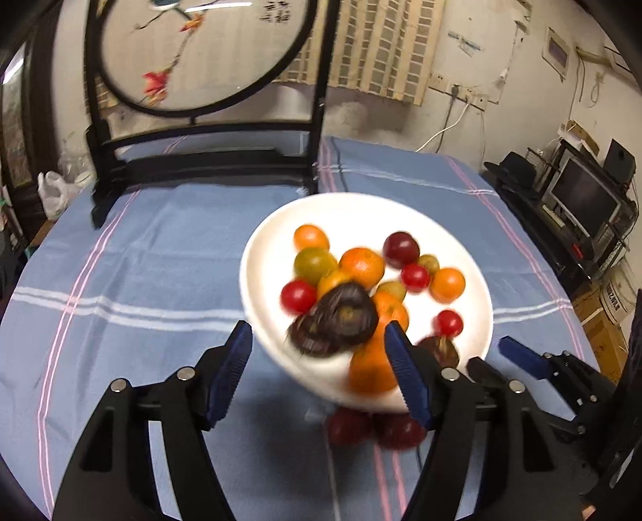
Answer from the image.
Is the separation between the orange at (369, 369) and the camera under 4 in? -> No
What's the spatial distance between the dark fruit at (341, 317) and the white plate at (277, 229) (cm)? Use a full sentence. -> As the crow flies, the dark fruit at (341, 317) to the white plate at (277, 229) is 13.2 cm.
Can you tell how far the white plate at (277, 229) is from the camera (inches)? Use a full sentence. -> Looking through the camera, the white plate at (277, 229) is about 10.0 in away.
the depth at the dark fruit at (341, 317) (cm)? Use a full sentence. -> Relative to the camera, the dark fruit at (341, 317) sits at a depth of 15.9 cm.
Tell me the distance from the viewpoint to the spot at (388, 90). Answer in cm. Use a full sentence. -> The camera sees the spot at (388, 90) at a depth of 70.0 cm.
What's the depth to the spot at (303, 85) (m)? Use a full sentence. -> From the lens, the spot at (303, 85) is about 0.770 m away.
